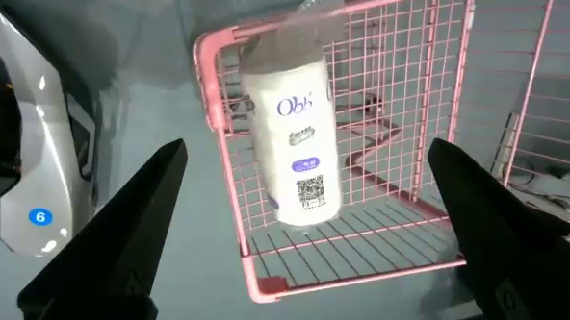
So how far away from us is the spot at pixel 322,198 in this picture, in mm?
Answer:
305 mm.
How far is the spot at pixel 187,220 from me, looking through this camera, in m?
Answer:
1.120 m.
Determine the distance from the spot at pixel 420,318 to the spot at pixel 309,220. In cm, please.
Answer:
190.2 cm.
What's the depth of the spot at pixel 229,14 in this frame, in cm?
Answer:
86.9 cm.
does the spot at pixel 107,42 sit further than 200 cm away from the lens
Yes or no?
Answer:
No.
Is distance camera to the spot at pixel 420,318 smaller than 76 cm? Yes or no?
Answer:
No.
